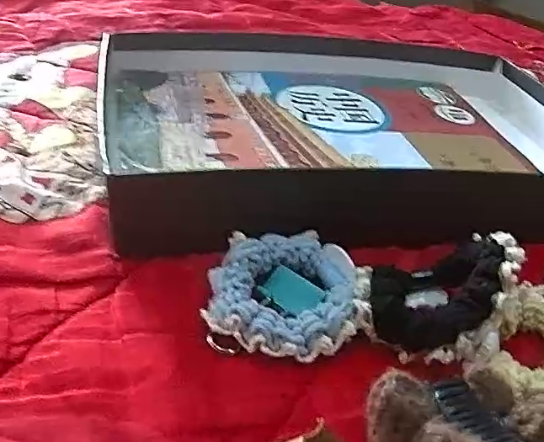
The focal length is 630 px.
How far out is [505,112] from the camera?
18.55 inches

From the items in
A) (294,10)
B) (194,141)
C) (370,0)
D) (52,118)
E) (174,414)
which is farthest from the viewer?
(370,0)

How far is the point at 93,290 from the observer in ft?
0.810

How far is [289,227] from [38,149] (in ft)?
0.535

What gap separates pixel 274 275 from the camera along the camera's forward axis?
256mm

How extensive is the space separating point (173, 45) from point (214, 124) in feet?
0.311

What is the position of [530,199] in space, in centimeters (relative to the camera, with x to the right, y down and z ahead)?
(13.2, -1.4, 30.1)

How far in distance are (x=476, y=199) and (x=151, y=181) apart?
0.504ft

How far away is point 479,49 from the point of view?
2.127 ft

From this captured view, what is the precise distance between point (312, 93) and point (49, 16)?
0.988ft

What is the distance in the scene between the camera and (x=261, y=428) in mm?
195

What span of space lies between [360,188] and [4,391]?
0.551ft

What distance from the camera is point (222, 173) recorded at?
0.255 metres

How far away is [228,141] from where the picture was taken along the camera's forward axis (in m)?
0.360

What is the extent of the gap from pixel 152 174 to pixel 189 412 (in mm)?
99

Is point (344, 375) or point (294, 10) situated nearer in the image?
point (344, 375)

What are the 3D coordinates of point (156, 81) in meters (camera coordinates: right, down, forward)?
(-0.079, -0.099, 0.426)

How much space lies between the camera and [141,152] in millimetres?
334

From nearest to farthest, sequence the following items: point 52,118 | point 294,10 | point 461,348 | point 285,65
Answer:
point 461,348, point 52,118, point 285,65, point 294,10

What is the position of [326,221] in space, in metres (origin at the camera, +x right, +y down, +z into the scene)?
(0.024, 0.000, 0.280)

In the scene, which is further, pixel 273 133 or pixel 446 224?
pixel 273 133

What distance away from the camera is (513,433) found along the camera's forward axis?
0.173 m

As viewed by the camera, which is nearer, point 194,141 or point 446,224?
point 446,224
